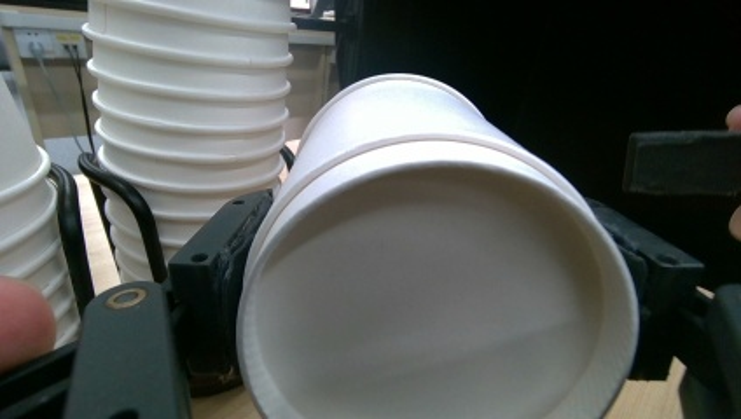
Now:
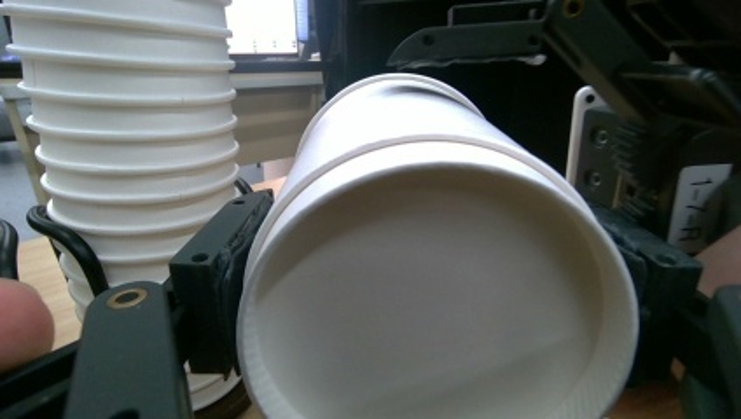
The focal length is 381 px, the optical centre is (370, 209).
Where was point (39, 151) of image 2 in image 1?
[96, 97]
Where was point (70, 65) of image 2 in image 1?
[144, 15]
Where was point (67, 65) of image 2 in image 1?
[141, 14]
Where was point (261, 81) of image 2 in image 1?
hidden
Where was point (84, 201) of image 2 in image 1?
[143, 155]
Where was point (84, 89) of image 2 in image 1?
[156, 42]
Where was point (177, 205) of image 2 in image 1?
[231, 166]
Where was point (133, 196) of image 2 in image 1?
[192, 154]
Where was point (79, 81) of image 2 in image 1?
[151, 32]
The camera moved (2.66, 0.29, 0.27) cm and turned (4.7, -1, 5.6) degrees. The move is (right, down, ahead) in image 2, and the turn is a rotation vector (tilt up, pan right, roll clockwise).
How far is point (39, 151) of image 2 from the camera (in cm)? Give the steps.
Same point in image 1: (96, 97)
Lens distortion: small
With the camera's turn undone = (96, 97) rotated by (-4.7, 1, -5.6) degrees = (103, 157)
Shift in x = 103 - 39 = 64 px
Pixels from centre = 103 - 370 = -267 px
Depth = (focal length × move right - pixels from centre × move ahead) / shift = (381 × 2.66 - (-267) × 0.27) / 64 = (1013.46 - (-72.09)) / 64 = 1085.55 / 64 = 17.0 cm
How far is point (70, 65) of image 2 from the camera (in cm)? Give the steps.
Same point in image 1: (144, 15)
Lens distortion: small
With the camera's turn undone = (144, 15) rotated by (-4.7, 1, -5.6) degrees = (145, 76)
Shift in x = 145 - 70 = 75 px
Pixels from centre = 145 - 370 = -225 px
Depth = (focal length × move right - pixels from centre × move ahead) / shift = (381 × 2.66 - (-225) × 0.27) / 75 = (1013.46 - (-60.75)) / 75 = 1074.21 / 75 = 14.3 cm
